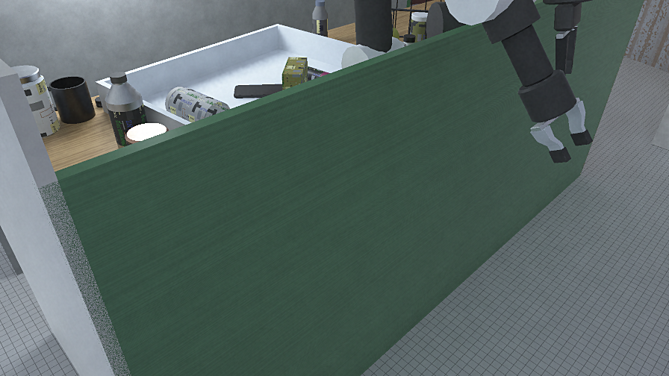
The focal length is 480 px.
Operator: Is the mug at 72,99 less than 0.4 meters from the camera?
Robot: no
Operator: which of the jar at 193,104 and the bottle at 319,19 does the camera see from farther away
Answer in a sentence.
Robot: It would be the bottle.
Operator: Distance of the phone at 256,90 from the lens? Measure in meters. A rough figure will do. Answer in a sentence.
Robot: The phone at 256,90 sits about 1.2 meters away.
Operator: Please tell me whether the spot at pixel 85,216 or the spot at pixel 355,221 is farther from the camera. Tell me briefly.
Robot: Probably the spot at pixel 355,221.
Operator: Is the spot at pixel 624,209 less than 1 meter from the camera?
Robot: no
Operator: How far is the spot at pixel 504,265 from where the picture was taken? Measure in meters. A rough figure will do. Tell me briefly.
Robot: Approximately 1.7 meters.
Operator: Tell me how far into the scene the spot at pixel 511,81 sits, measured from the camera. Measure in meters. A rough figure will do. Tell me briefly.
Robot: Roughly 1.2 meters from the viewpoint.
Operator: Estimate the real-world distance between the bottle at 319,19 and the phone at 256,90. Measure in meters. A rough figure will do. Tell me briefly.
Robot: Roughly 0.4 meters.
